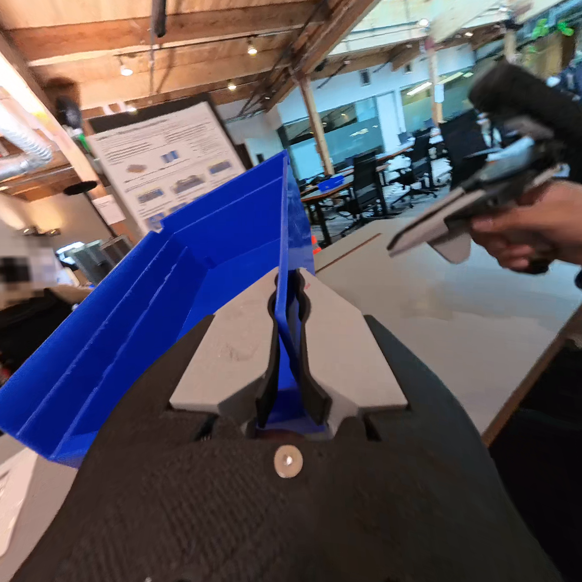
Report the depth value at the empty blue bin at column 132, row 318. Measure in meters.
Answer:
Maybe 0.256 m.
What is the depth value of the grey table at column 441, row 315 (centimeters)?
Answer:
The depth is 43.6 cm.
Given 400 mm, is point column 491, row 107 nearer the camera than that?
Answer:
yes
